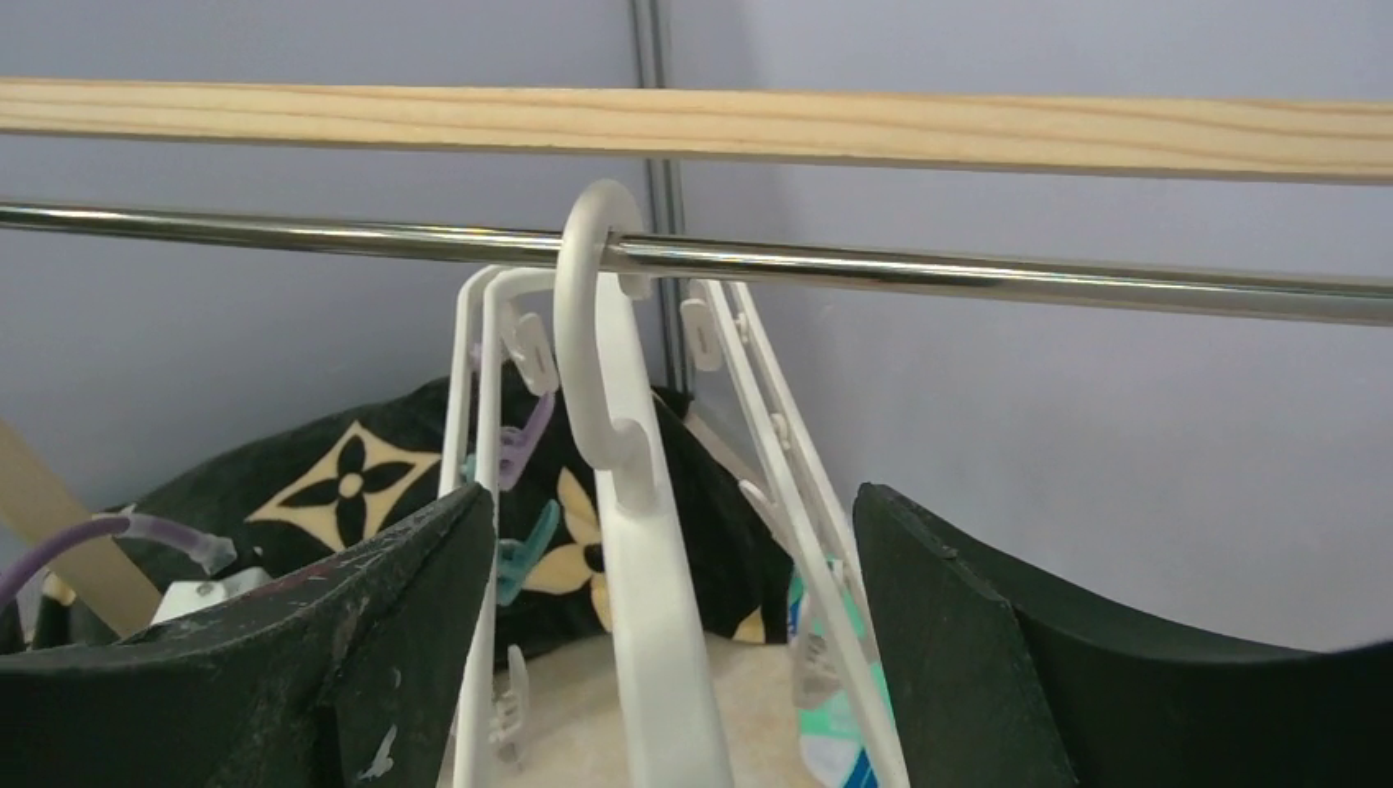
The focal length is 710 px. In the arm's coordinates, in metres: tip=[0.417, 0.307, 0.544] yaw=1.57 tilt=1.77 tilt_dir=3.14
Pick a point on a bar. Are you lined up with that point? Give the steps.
Bar: pixel (1318, 299)
Going straight down, the gripper lands at: (682, 671)
Gap right in the picture ≈ 0.128 m
Gap up in the picture ≈ 0.017 m
Picture right, in the arm's axes = (cos(yaw), sin(yaw)) = (cos(1.57), sin(1.57)) = (0.001, 1.000)
Picture up, in the arm's axes = (-sin(yaw), cos(yaw)) = (-1.000, 0.001)
Move = gap right × picture right + gap up × picture up = 0.128 × (0.001, 1.000) + 0.017 × (-1.000, 0.001) = (-0.017, 0.128) m
Target = tip + move = (0.417, 0.307) + (-0.017, 0.128) = (0.400, 0.435) m
Distance to move = √((-0.017)² + 0.128²) = 0.129 m
Lined up (within 0.02 m)? 0.129 ≥ 0.02, so no
